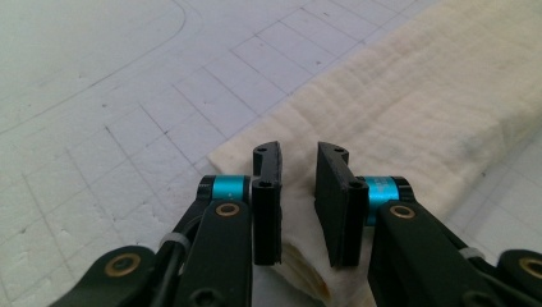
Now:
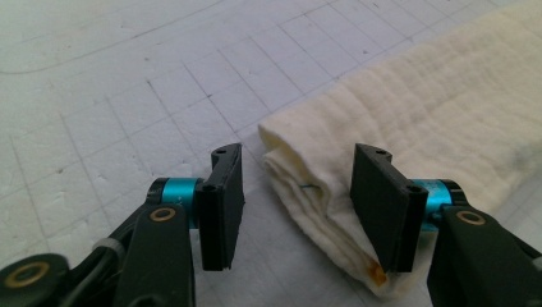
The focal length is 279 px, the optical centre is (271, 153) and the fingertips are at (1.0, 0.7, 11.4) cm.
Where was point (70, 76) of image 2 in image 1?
[31, 134]
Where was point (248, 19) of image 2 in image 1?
[201, 49]
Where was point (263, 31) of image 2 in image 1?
[216, 58]
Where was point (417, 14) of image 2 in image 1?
[368, 16]
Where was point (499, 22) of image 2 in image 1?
[441, 16]
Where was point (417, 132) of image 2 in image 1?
[365, 140]
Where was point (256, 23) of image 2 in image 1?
[208, 52]
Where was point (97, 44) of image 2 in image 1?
[57, 98]
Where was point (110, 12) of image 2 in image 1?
[68, 65]
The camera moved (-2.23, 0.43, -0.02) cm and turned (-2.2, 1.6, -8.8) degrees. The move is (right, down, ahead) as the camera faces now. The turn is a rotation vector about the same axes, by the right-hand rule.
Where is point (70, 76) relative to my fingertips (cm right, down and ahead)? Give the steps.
In image 1: (31, 134)
Lens distortion: small
Corrected for the turn = (31, 134) rotated by (2.2, -1.6, 8.8) degrees = (22, 84)
Parallax in x = 22 - 70 = -48 px
Pixels from centre = 22 - 271 = -249 px
Depth = (focal length * move right - pixels from centre * move ahead) / parallax = (279 * (-2.23) - (-249) * (-0.02)) / (-48) = (-622.17 - 4.98) / (-48) = -627.15 / (-48) = 13.1 cm
Right of the camera = (x - centre x) * depth / focal length = (70 - 271) * 13.1 / 279 = -9.4 cm
Down from the camera = (y - centre y) * depth / focal length = (76 - 153) * 13.1 / 279 = -3.6 cm
Offset = (right, down, depth) - fingertips = (-9.4, -3.6, 13.1) - (1.0, 0.7, 11.4) = (-10.4, -4.3, 1.7) cm
Is that point where the fingertips would close? no
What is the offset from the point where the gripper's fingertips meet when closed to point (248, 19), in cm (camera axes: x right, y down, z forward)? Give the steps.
In image 1: (201, 49)
Lens distortion: small
Corrected for the turn = (201, 49) rotated by (2.2, -1.6, 8.8) degrees = (210, 26)
Parallax in x = 210 - 248 = -38 px
Pixels from centre = 210 - 271 = -61 px
Depth = (focal length * move right - pixels from centre * move ahead) / parallax = (279 * (-2.23) - (-61) * (-0.02)) / (-38) = (-622.17 - 1.22) / (-38) = -623.39 / (-38) = 16.4 cm
Right of the camera = (x - centre x) * depth / focal length = (248 - 271) * 16.4 / 279 = -1.4 cm
Down from the camera = (y - centre y) * depth / focal length = (19 - 153) * 16.4 / 279 = -7.9 cm
Offset = (right, down, depth) - fingertips = (-1.4, -7.9, 16.4) - (1.0, 0.7, 11.4) = (-2.4, -8.6, 5.0) cm
Is that point where the fingertips would close? no
